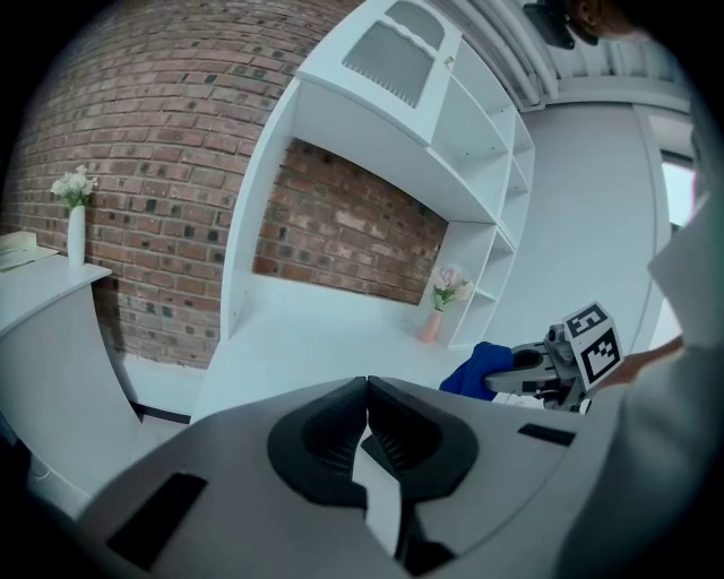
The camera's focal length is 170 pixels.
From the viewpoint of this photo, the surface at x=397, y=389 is 0.090 meters away.
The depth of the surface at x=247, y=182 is 0.208 meters.
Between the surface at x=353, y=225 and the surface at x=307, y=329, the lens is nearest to the surface at x=307, y=329.
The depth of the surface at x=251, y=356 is 0.267 meters.
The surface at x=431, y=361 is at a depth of 0.477 meters.
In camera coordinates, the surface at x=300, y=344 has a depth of 0.362 meters.
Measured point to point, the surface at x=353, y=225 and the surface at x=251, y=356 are 0.531 meters apart.
